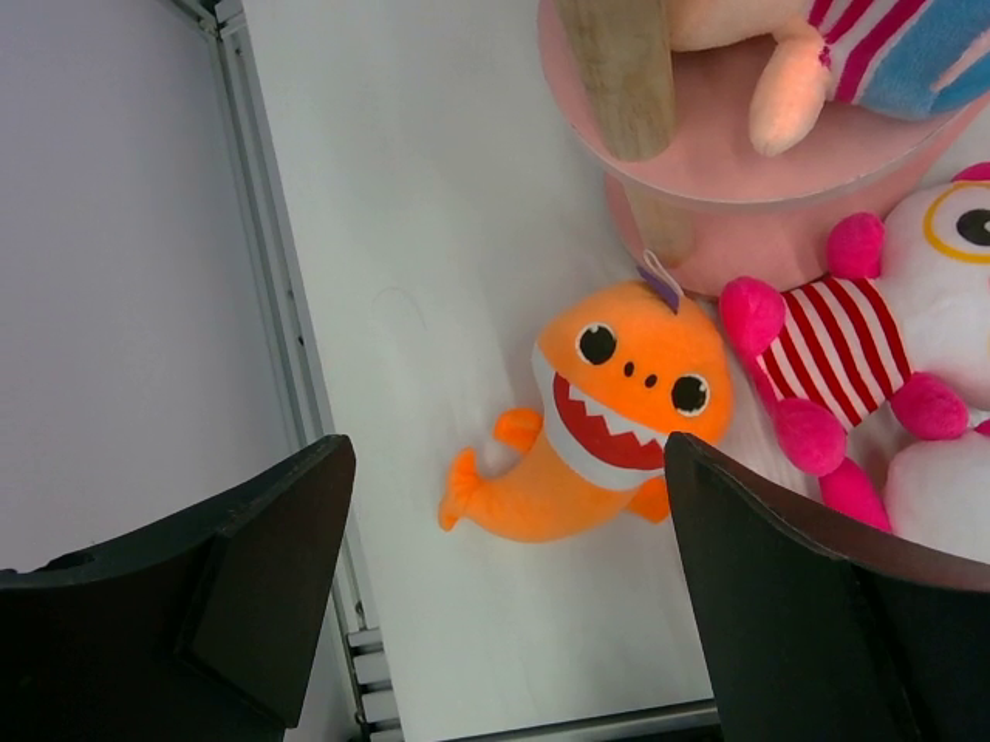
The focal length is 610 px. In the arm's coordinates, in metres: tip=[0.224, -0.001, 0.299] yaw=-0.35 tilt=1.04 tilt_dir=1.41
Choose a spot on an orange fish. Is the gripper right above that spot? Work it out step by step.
Orange fish: pixel (619, 410)
Going straight down, the gripper lands at: (623, 454)
Error right in the image ≈ 0.000 m
Error up in the image ≈ 0.023 m
Image right, in the arm's axes = (cos(yaw), sin(yaw)) = (cos(-0.35), sin(-0.35)) = (0.939, -0.343)
Image up, in the arm's axes = (-sin(yaw), cos(yaw)) = (0.343, 0.939)
Move = error right * image right + error up * image up = 0.000 * (0.939, -0.343) + 0.023 * (0.343, 0.939) = (0.008, 0.022) m
New position = tip + move = (0.224, -0.001) + (0.008, 0.022) = (0.232, 0.021) m
Distance to move = sqrt(0.008^2 + 0.022^2) = 0.023 m
Lined up (within 0.02 m)? 0.023 >= 0.02, so no
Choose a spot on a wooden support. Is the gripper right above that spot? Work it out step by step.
Wooden support: pixel (619, 70)
Going straight down, the gripper lands at: (623, 454)
Error right in the image ≈ 0.028 m
Error up in the image ≈ 0.112 m
Image right, in the arm's axes = (cos(yaw), sin(yaw)) = (cos(-0.35), sin(-0.35)) = (0.939, -0.343)
Image up, in the arm's axes = (-sin(yaw), cos(yaw)) = (0.343, 0.939)
Move = error right * image right + error up * image up = 0.028 * (0.939, -0.343) + 0.112 * (0.343, 0.939) = (0.065, 0.096) m
New position = tip + move = (0.224, -0.001) + (0.065, 0.096) = (0.289, 0.095) m
Distance to move = sqrt(0.065^2 + 0.096^2) = 0.116 m
Lined up (within 0.02 m)? 0.116 >= 0.02, so no
